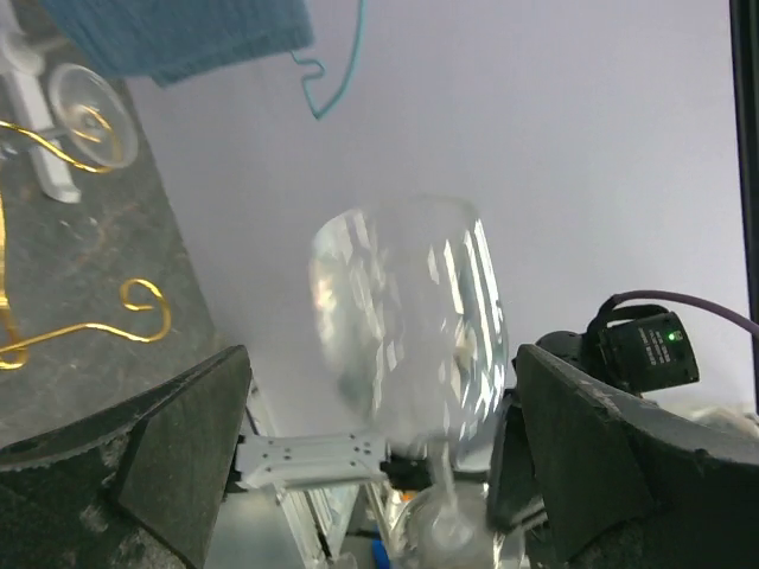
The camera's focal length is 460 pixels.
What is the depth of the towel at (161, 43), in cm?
46.0
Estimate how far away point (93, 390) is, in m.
0.587
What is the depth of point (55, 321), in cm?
55.5
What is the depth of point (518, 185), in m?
0.766
